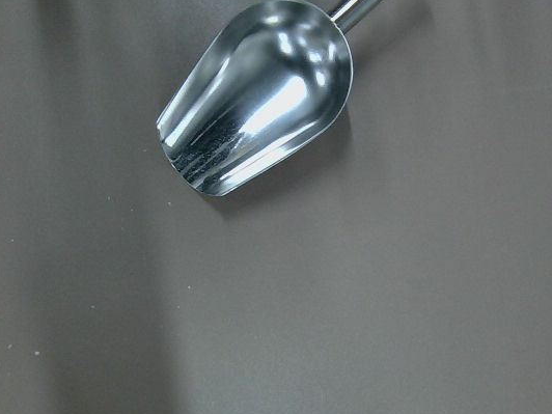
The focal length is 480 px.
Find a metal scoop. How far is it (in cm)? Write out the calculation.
Pixel: (260, 93)
Opposite edges: (233, 18), (336, 121)
Size in pixels = √((336 − 233)² + (121 − 18)²) = 146 px
Physical size ≈ 9.6 cm
Depth = focal length × physical size ÷ size in pixels = 480 × 9.6 ÷ 146 = 31.6 cm
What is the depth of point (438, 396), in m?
0.362
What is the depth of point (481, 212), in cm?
36.7
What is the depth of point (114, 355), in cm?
34.8
